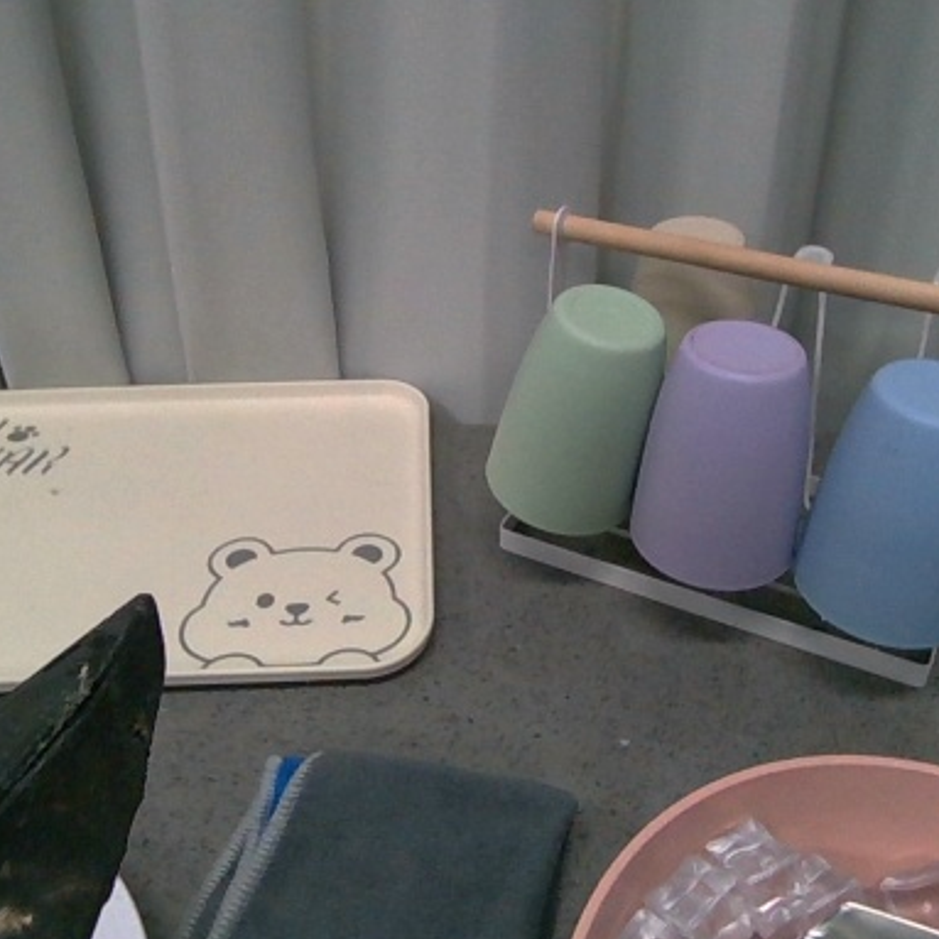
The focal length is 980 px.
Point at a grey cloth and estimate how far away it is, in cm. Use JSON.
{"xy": [391, 866], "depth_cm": 36.6}
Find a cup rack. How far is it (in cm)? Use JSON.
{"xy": [771, 611], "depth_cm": 48.8}
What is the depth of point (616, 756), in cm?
42.9
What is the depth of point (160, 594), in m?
0.52
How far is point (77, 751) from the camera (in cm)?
8.1
